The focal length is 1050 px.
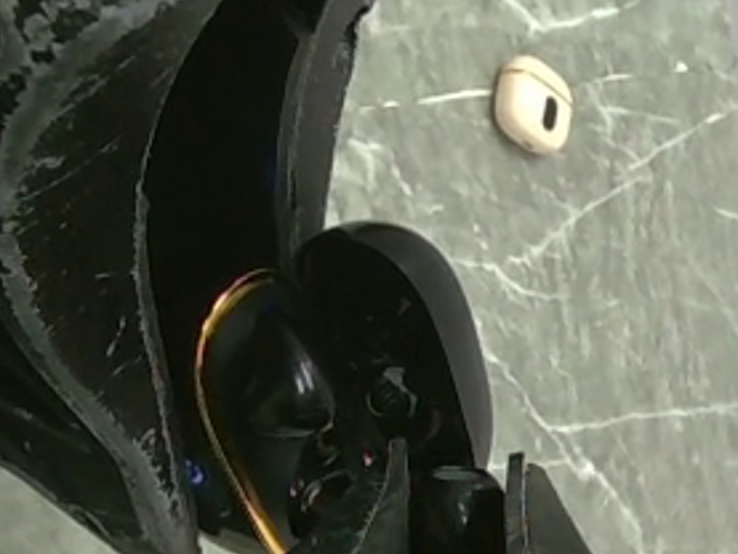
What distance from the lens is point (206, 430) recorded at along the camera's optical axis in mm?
143

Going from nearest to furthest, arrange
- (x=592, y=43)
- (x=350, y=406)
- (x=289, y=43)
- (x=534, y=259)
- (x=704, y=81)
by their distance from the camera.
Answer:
(x=289, y=43), (x=350, y=406), (x=534, y=259), (x=592, y=43), (x=704, y=81)

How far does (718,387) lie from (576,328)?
195 mm

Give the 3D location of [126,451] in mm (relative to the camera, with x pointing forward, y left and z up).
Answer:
(133, 30, -22)

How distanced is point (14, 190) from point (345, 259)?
66 mm

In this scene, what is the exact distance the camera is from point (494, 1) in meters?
0.575

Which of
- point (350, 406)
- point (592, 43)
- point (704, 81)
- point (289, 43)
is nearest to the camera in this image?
point (289, 43)

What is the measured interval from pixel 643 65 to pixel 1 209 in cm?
65.5

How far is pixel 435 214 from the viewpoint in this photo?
53.6 centimetres

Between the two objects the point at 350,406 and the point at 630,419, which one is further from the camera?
the point at 630,419

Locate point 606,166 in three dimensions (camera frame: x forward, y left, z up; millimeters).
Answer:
(653, -149, 69)

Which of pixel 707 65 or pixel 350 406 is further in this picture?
pixel 707 65

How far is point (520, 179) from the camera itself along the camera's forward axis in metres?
0.589

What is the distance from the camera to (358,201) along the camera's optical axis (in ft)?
1.629

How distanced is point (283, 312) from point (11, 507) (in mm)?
267

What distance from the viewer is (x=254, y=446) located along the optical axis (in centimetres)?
14.1

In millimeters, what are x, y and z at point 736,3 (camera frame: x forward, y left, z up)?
(785, -280, 208)

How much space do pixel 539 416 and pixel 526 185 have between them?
0.132 metres

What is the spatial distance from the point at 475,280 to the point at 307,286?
16.33 inches

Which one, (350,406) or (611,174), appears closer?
(350,406)

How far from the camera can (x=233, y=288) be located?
0.462ft

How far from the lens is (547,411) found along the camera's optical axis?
599mm

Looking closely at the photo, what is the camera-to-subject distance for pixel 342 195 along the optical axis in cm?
48.9
